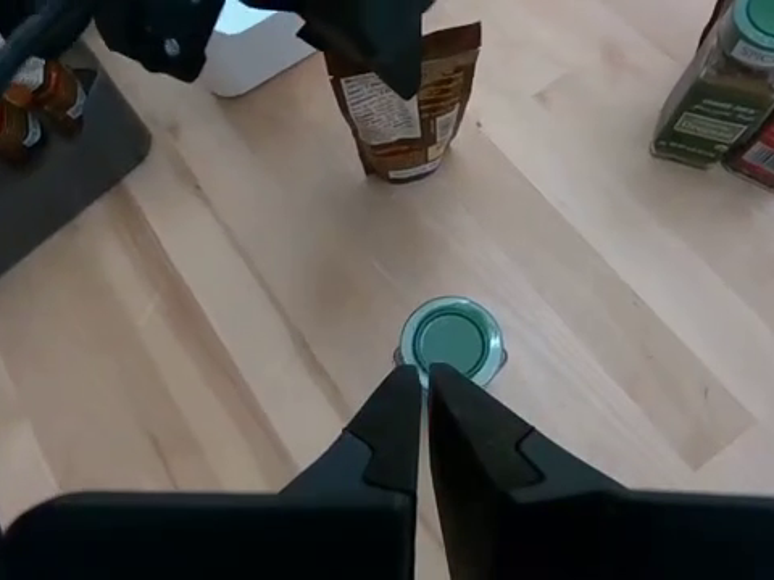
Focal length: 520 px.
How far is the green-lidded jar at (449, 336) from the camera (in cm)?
22.4
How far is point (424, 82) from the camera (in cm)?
27.1
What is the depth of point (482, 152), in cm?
36.9
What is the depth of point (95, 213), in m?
0.397
